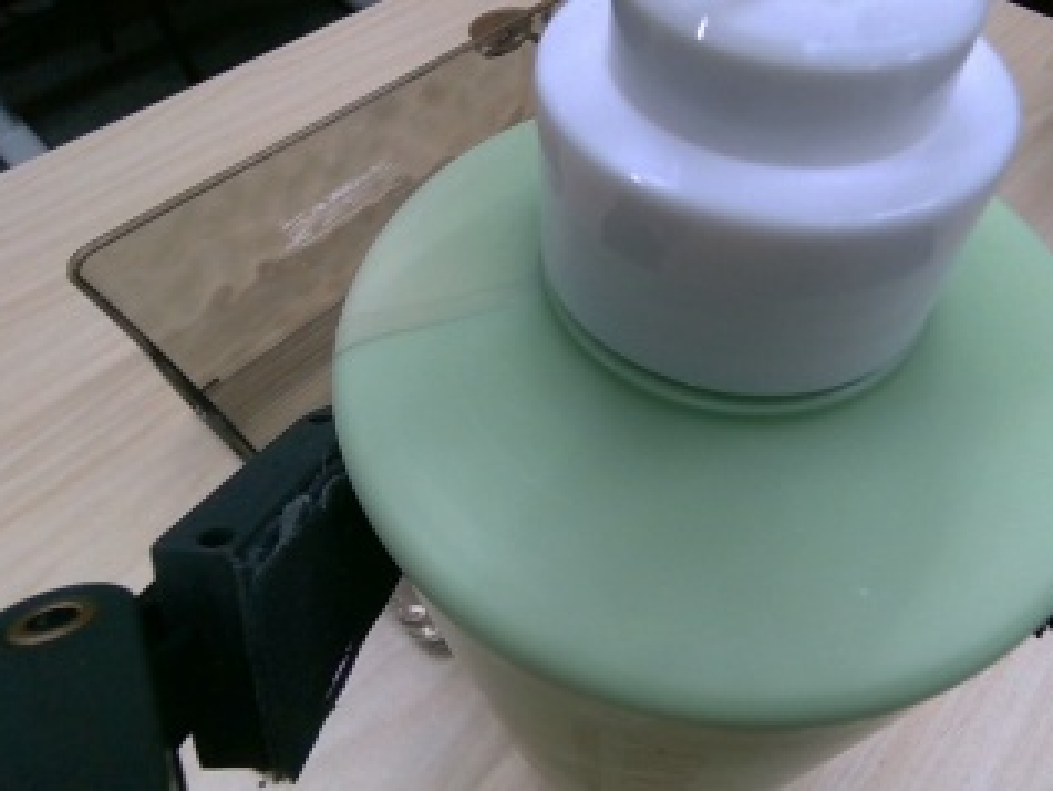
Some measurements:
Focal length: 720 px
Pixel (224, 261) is 4.8 cm above the table.
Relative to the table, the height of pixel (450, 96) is 6.2 cm.
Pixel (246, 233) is 5.3 cm above the table.
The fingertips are 14.0 cm off the table.
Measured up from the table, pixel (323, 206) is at 4.6 cm.
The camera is 23.8 cm above the table.
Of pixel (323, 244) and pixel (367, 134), pixel (323, 244) is lower.
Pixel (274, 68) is 0.0 cm above the table.
